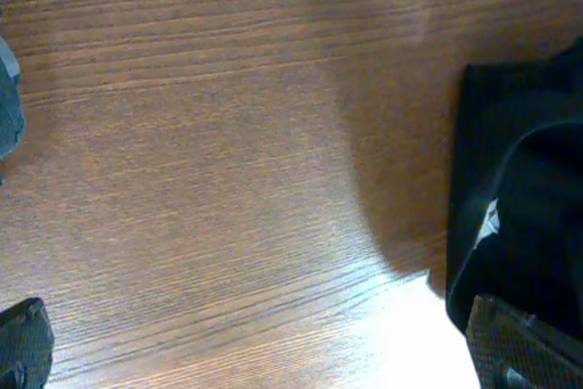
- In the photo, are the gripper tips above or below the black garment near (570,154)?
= below
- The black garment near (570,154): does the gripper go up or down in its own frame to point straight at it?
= down
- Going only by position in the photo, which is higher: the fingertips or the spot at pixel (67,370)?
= the fingertips
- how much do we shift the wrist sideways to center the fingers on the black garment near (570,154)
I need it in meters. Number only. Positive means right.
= +0.181
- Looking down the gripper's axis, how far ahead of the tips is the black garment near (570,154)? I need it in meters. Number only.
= 0.159
